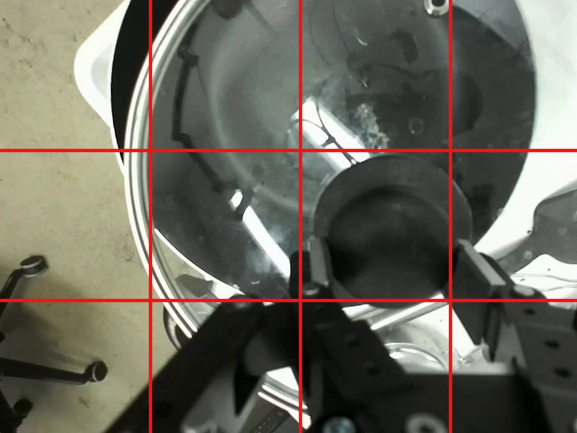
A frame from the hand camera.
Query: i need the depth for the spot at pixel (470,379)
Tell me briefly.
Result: About 94 mm from the camera.
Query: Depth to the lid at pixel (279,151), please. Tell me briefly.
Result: About 252 mm.
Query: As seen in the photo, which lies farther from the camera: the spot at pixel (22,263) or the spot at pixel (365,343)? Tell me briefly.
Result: I'd go with the spot at pixel (22,263).
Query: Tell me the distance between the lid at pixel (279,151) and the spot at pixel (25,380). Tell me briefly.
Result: Best guess: 1886 mm.
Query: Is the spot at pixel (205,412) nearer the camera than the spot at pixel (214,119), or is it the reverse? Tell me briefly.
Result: That would be the spot at pixel (205,412).
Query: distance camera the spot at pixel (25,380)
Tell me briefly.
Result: The camera is 1713 mm from the spot at pixel (25,380).
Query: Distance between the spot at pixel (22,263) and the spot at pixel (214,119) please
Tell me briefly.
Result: Approximately 1488 mm.
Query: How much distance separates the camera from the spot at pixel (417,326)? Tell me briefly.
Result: Estimated at 441 mm.
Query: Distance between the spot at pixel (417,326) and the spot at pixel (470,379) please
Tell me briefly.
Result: I get 367 mm.
